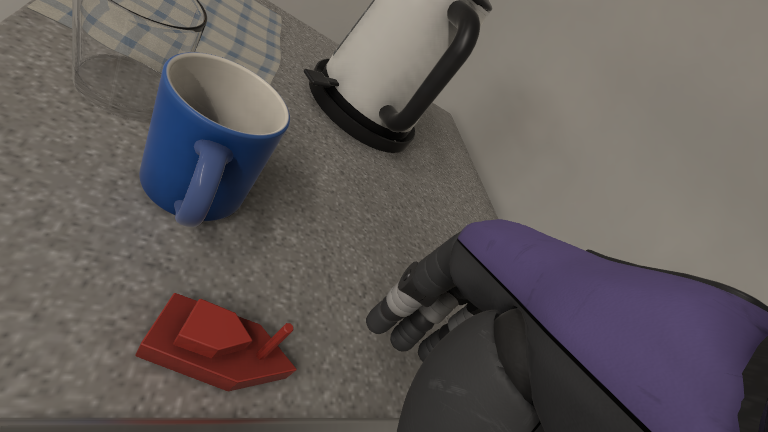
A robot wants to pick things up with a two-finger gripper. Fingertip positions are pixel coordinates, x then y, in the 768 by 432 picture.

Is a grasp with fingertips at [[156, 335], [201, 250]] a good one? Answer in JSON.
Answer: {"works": false, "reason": "finger_hits_object"}

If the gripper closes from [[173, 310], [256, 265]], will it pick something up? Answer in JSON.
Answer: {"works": false, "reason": "finger_hits_object"}

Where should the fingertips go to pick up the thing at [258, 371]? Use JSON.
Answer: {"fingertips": [[160, 308], [292, 354]]}

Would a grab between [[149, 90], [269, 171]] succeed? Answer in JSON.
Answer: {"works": true}

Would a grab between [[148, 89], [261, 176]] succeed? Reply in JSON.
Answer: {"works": true}

